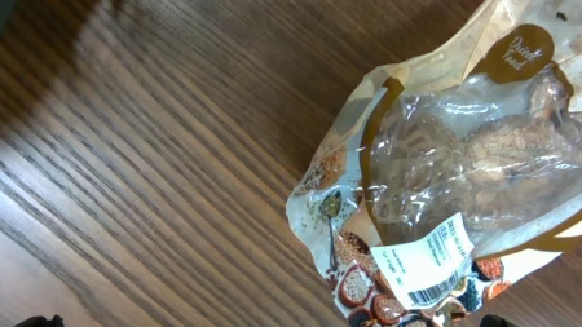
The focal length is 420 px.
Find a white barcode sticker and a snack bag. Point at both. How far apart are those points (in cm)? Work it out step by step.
White barcode sticker: pixel (424, 265), depth ~ 17.4 cm
Snack bag: pixel (502, 138), depth ~ 15.4 cm
Difference in the image plane ~ 5.4 cm
Depth difference = 17.4 - 15.4 = 2.0 cm
Straight-line distance = sqrt(difference in the image plane**2 + depth difference**2) = sqrt(5.4**2 + 2.0**2) = 5.8 cm
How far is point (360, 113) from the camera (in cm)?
15.1
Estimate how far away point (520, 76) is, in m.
0.156
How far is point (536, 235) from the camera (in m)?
0.196
